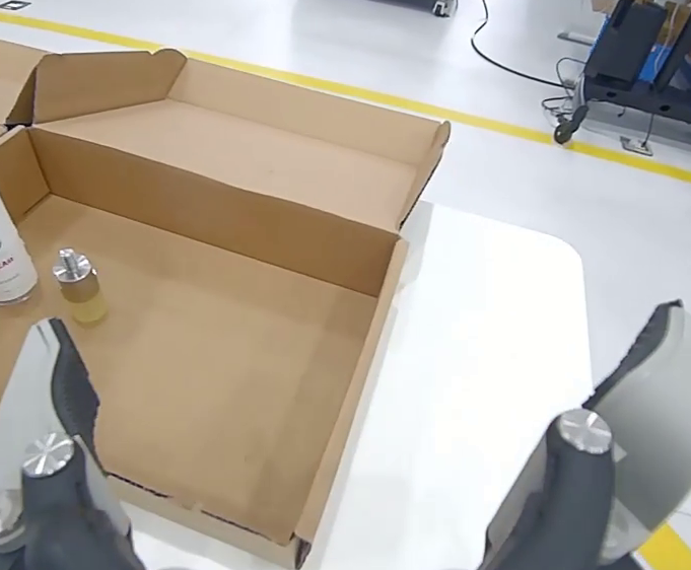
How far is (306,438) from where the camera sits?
0.32 meters

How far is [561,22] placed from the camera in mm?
2832

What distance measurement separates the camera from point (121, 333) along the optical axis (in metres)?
0.35

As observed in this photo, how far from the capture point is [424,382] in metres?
0.36

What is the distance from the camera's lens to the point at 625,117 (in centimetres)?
211.2

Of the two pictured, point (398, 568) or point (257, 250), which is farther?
point (257, 250)

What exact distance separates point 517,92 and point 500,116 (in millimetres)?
272

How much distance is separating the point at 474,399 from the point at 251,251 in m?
0.21

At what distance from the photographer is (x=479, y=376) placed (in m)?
0.37

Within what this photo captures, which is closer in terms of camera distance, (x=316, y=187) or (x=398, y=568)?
(x=398, y=568)

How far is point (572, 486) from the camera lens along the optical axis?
0.08m

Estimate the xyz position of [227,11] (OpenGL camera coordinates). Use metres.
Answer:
(-0.603, 1.366, -2.389)

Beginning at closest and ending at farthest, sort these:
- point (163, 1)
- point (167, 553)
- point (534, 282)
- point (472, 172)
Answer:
point (167, 553) → point (534, 282) → point (472, 172) → point (163, 1)

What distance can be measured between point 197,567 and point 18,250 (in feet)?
0.82

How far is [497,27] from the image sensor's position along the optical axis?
2.64m

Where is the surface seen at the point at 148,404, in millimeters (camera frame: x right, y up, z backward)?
(-132, -79, -316)

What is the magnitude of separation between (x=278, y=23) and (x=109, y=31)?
77.3 centimetres

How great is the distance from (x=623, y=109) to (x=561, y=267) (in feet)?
7.02

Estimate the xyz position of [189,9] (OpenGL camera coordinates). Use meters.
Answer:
(-0.783, 1.357, -2.346)

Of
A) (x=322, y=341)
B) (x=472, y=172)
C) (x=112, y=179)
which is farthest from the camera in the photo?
(x=472, y=172)

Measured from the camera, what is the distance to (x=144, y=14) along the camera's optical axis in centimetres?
224.3

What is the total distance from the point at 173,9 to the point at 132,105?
2.25m

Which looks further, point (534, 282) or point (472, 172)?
point (472, 172)
